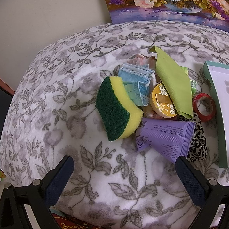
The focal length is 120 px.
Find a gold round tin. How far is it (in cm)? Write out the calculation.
Location: (161, 101)
Endpoints: (153, 89), (169, 118)
Apparent span = sqrt((169 - 153)**2 + (118 - 89)**2) = 33 px
Actual span ~ 4.4 cm
Distance from the camera = focal length * actual span / apparent span = 120 * 4.4 / 33 = 16.0 cm
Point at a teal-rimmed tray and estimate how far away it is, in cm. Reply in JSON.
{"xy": [212, 90], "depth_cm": 18.7}
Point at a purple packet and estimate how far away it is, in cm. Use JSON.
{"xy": [165, 138], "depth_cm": 15.5}
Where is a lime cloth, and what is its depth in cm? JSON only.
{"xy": [173, 82], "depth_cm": 15.3}
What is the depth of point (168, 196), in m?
0.163
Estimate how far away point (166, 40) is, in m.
0.284
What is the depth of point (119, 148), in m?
0.212
